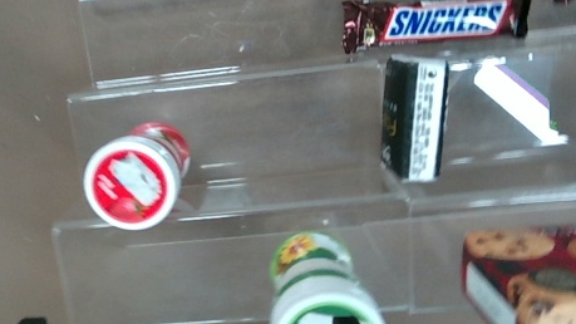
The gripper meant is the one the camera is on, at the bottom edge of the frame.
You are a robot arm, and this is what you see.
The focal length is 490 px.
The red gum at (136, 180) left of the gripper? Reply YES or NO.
YES
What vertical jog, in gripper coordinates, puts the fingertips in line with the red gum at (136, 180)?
up: 0.022 metres
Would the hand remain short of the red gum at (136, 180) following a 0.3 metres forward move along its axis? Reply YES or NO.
NO
